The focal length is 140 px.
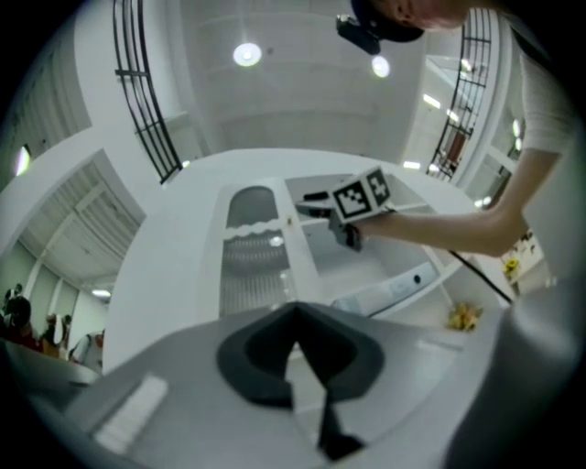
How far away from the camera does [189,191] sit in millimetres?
1120

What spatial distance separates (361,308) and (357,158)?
181.9 centimetres

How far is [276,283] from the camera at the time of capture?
308mm

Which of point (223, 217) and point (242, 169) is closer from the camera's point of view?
point (223, 217)

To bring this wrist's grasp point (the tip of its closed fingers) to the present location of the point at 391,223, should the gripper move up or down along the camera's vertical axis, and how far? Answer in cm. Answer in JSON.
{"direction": "up", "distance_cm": 7.4}

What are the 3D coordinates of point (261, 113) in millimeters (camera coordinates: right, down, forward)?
(-989, -3599, 3236)

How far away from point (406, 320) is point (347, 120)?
5706 mm

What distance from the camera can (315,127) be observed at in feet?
12.87

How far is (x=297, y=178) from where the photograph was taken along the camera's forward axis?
642mm

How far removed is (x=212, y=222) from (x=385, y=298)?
0.56m

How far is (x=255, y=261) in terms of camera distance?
0.35 m

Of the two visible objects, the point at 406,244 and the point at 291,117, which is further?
the point at 291,117

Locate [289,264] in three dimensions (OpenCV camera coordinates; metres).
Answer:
(-0.013, 0.072, 0.333)

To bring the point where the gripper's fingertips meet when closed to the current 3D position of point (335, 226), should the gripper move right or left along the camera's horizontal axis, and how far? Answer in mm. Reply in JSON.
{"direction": "right", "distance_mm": 71}

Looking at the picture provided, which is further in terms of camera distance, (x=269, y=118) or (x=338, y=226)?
(x=269, y=118)

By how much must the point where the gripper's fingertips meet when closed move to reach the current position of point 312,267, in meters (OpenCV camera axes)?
(0.035, 0.025, 0.217)

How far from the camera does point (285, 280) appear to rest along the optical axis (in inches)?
12.28

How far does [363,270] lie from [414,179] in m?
1.47

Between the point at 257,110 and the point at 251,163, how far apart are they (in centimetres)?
335.0

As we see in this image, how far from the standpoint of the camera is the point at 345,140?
14.424 ft

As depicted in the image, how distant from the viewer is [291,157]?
1.50 m

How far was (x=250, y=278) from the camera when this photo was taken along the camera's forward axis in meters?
0.32

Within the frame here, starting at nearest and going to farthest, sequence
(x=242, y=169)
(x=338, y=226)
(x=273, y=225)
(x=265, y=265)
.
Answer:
(x=338, y=226), (x=265, y=265), (x=273, y=225), (x=242, y=169)

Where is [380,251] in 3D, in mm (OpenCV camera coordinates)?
(404, 79, 590)

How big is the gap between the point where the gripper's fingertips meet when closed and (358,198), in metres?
0.17

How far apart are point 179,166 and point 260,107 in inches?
119.69

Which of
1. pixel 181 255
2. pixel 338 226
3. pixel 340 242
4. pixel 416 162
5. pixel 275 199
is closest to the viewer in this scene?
pixel 338 226
